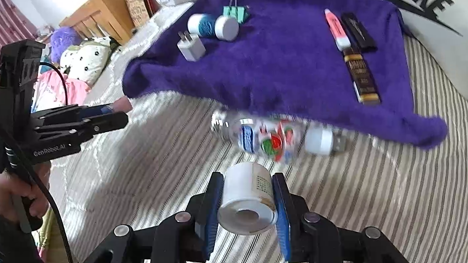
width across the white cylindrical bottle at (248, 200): 1.0 inches
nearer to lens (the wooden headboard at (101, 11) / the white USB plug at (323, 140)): The white USB plug
